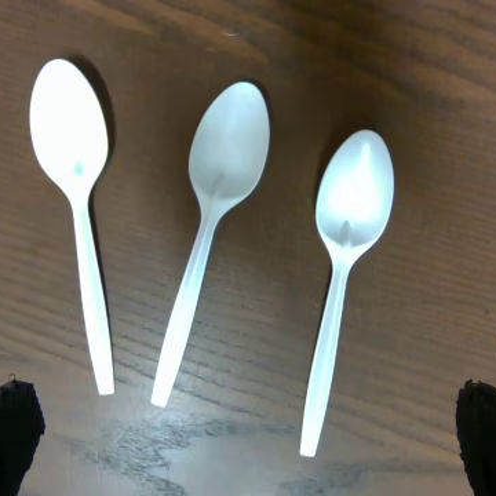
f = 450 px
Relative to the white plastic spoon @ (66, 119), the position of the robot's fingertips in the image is lower.
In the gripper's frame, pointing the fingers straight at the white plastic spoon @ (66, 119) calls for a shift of 87 mm left and 33 mm up.
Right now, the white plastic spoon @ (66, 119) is 182 mm from the gripper tips.
